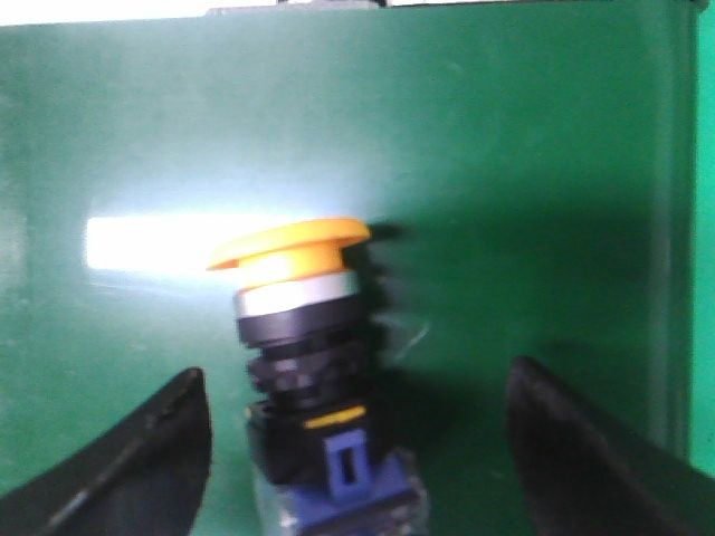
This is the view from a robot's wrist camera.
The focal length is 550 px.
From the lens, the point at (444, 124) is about 15 cm away.
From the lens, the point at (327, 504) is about 11 cm away.
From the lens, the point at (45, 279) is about 16 cm away.
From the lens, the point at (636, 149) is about 14 cm away.
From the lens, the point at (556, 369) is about 15 cm away.
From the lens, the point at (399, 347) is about 15 cm away.
